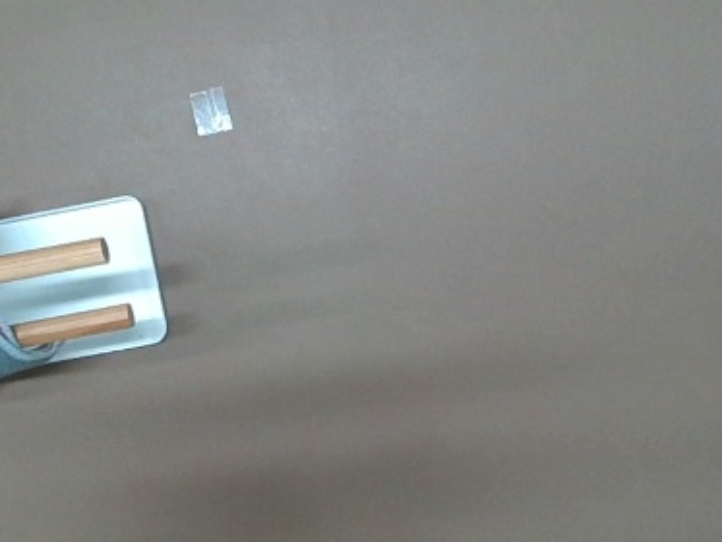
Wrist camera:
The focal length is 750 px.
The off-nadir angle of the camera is 6°.
